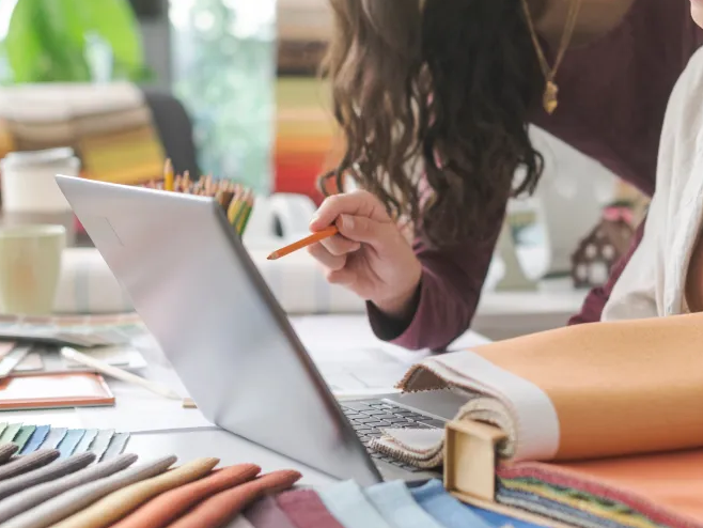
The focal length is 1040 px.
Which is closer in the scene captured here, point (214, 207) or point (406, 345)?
point (214, 207)

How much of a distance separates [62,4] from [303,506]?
2.54 m

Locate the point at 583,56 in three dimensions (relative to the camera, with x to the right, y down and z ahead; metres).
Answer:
(0.30, -0.27, 1.32)

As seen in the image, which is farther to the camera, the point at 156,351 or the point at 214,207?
the point at 156,351

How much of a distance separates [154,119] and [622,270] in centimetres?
156

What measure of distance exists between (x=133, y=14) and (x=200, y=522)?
2.91 metres

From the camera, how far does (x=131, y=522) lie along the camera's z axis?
0.52m

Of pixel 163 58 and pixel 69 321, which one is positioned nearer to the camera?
pixel 69 321

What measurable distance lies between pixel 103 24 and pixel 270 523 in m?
2.53

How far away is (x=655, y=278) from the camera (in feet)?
3.38

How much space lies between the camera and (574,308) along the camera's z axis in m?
1.52

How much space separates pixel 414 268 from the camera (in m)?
1.12

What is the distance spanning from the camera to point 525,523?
22.2 inches

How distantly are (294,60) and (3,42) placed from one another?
2.66 ft

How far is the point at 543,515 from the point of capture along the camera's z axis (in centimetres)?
56

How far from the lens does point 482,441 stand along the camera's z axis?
0.60 m

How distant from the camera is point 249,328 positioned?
2.11 ft

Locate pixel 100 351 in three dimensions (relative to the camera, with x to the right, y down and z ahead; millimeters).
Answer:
(-262, 91, 1089)

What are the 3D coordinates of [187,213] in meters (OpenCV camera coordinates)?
(-0.10, -0.03, 0.61)

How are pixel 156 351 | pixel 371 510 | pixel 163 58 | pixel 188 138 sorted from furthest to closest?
pixel 163 58 → pixel 188 138 → pixel 156 351 → pixel 371 510

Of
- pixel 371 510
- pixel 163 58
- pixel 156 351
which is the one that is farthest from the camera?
pixel 163 58

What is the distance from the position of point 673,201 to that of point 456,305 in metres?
0.30

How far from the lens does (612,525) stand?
52 cm
